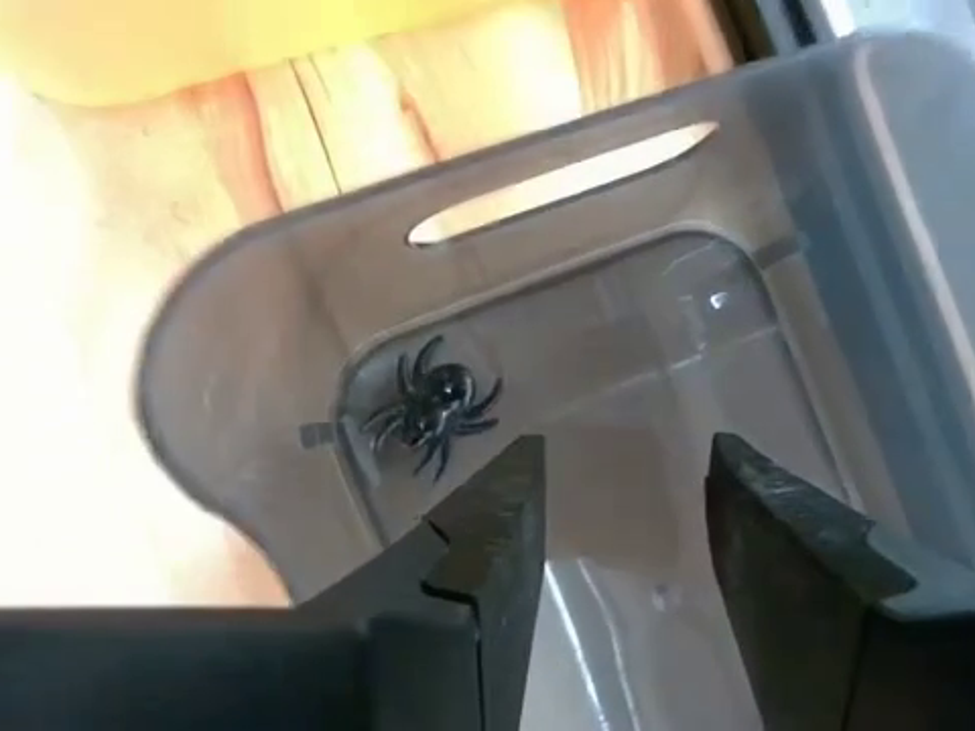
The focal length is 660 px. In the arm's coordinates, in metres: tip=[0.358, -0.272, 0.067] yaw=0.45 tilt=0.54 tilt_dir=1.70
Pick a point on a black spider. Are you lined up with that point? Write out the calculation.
Black spider: at (423, 409)
Where the gripper would land: (569, 473)
Gap right in the image ≈ -0.038 m
Gap up in the image ≈ 0.016 m
Image right, in the arm's axes = (cos(yaw), sin(yaw)) = (cos(0.45), sin(0.45)) = (0.900, 0.435)
Image up, in the arm's axes = (-sin(yaw), cos(yaw)) = (-0.435, 0.900)
Move = gap right · image right + gap up · image up = -0.038 · (0.900, 0.435) + 0.016 · (-0.435, 0.900) = (-0.041, -0.002) m
New position = tip + move = (0.358, -0.272) + (-0.041, -0.002) = (0.317, -0.274) m
Distance to move = √((-0.041)² + (-0.002)²) = 0.041 m
Lined up (within 0.02 m)? 0.041 ≥ 0.02, so no
